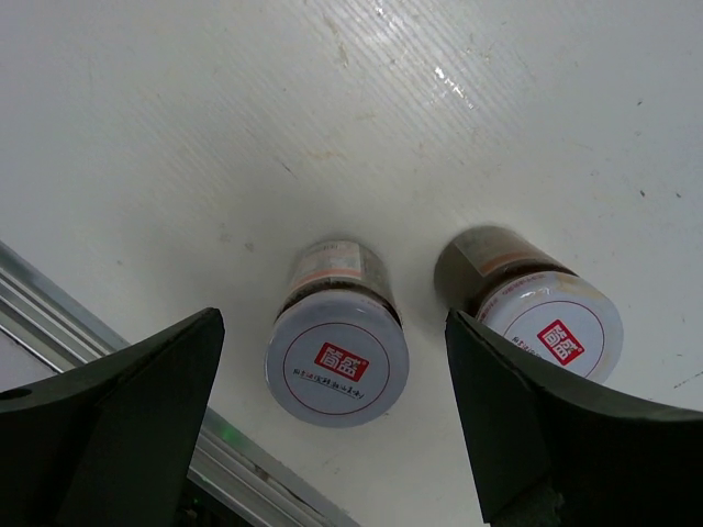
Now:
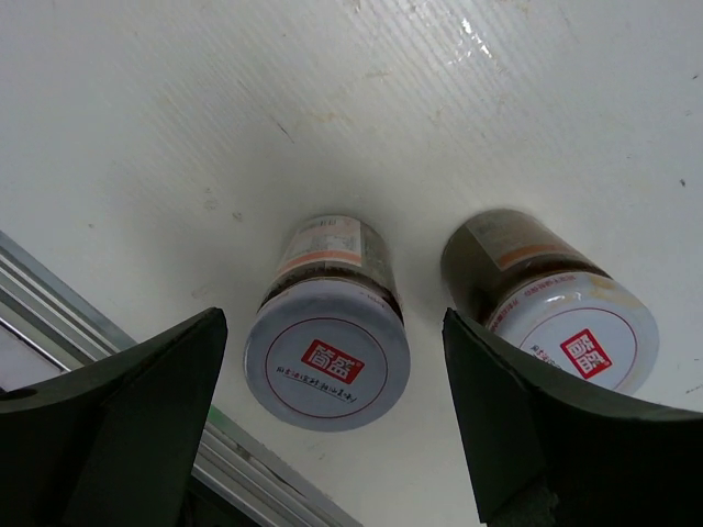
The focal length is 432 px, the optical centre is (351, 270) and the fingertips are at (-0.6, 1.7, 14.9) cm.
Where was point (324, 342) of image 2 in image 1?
[333, 344]
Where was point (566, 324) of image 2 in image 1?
[540, 316]
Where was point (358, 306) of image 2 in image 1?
[361, 311]
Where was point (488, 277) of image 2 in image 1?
[472, 283]
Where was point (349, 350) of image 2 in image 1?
[355, 351]
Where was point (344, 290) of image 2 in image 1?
[348, 298]
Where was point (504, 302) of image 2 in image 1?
[486, 302]
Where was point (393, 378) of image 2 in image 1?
[395, 374]
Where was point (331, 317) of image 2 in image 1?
[338, 322]
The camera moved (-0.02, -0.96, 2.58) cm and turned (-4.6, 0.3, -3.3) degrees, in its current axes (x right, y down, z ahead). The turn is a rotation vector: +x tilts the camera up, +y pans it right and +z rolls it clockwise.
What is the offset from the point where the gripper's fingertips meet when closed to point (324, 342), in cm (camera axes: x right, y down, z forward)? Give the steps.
Same point in image 1: (333, 344)
Lens distortion: small
Without the rotation = (333, 344) rotated by (4.6, -0.3, 3.3) degrees = (328, 308)
Parallax in y = 308 − 342 = -34 px
Pixels from centre = 308 − 270 = 38 px
Depth = (focal length × move down − pixels from centre × move ahead) / parallax = (432 × (-0.96) − 38 × 2.58) / (-34) = (-414.72 − 98.04) / (-34) = -512.76 / (-34) = 15.1 cm
Right of the camera = (x − centre x) × depth / focal length = (324 − 351) × 15.1 / 432 = -0.9 cm
Down from the camera = (y − centre y) × depth / focal length = (342 − 270) × 15.1 / 432 = 2.5 cm
From the fingertips = (right, down, depth) − fingertips = (-0.9, 2.5, 15.1) − (-0.6, 1.7, 14.9) = (-0.3, 0.8, 0.2) cm
If I closed now, would that point be between the fingertips? yes
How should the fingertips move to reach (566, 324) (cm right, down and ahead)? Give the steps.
Same point in image 1: (540, 316)
Lens distortion: small
Without the rotation = (540, 316) rotated by (4.6, -0.3, 3.3) degrees = (534, 292)
Parallax in x = 534 − 566 = -32 px
Pixels from centre = 534 − 351 = 183 px
Depth = (focal length × move right − pixels from centre × move ahead) / parallax = (432 × (-0.02) − 183 × 2.58) / (-32) = (-8.64 − 472.14) / (-32) = -480.78 / (-32) = 15.0 cm
Right of the camera = (x − centre x) × depth / focal length = (566 − 351) × 15.0 / 432 = 7.5 cm
Down from the camera = (y − centre y) × depth / focal length = (324 − 270) × 15.0 / 432 = 1.9 cm
From the fingertips = (right, down, depth) − fingertips = (7.5, 1.9, 15.0) − (-0.6, 1.7, 14.9) = (8.1, 0.2, 0.1) cm
If I closed now, would that point be between the fingertips? no
